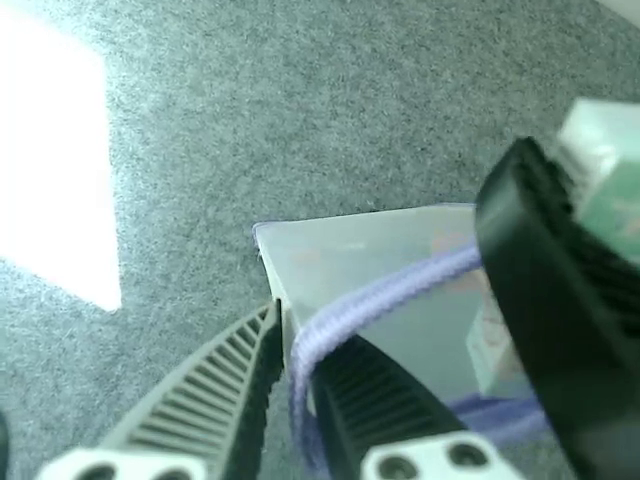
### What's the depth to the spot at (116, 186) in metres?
0.282 m

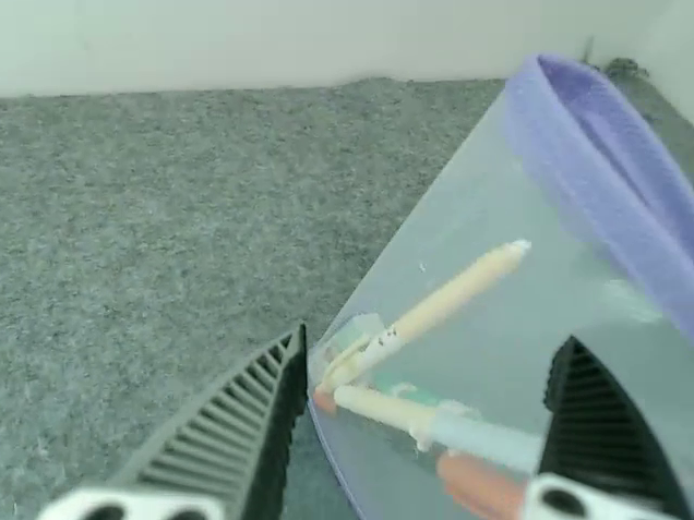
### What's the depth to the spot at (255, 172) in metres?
0.394 m

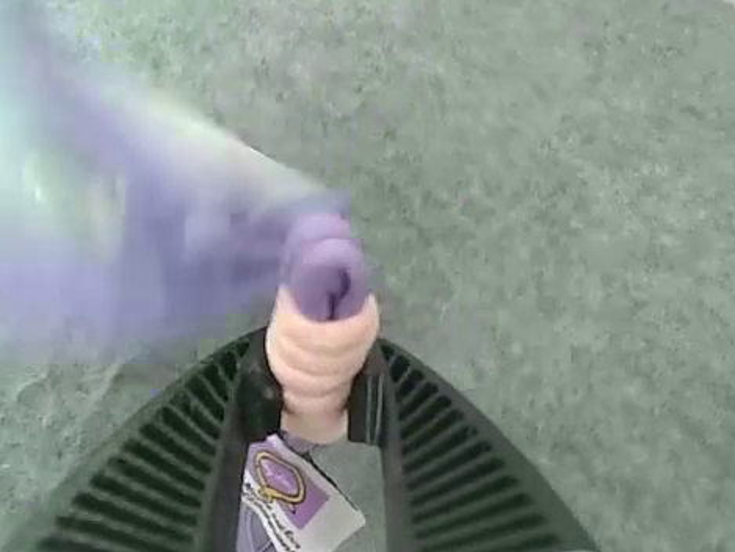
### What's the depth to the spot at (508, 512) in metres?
0.089 m

